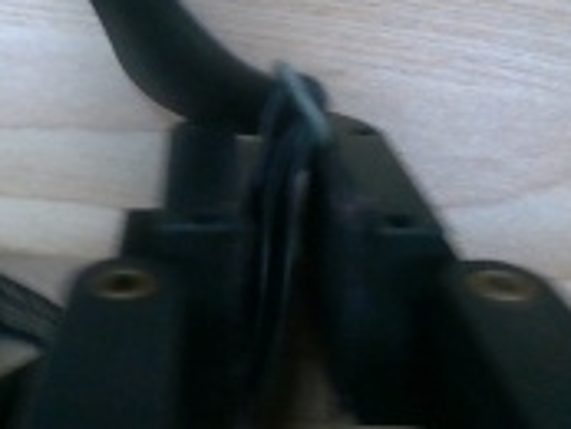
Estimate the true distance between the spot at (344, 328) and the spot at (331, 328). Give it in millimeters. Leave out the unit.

5

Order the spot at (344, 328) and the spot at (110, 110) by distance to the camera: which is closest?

spot at (344, 328)

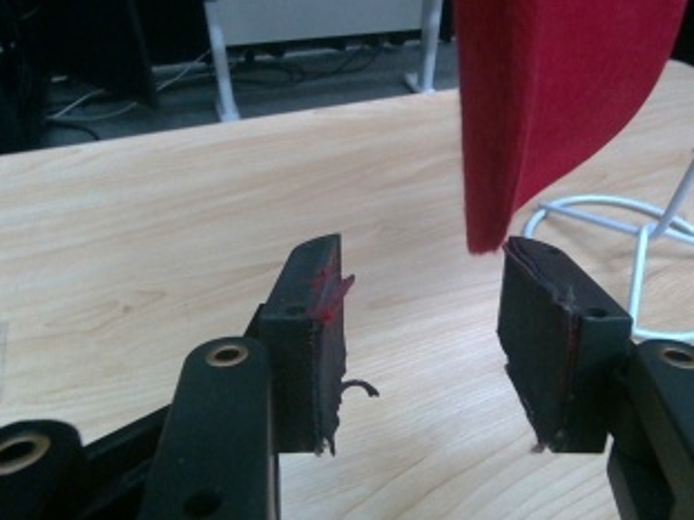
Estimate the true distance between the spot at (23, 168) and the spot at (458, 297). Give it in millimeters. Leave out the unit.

338

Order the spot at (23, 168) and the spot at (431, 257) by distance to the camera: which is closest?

spot at (431, 257)

